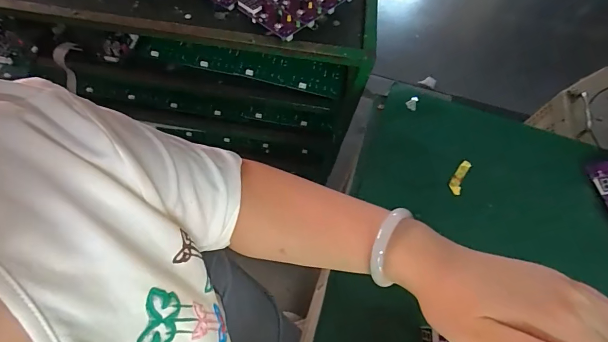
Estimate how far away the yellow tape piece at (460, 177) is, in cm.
45.5
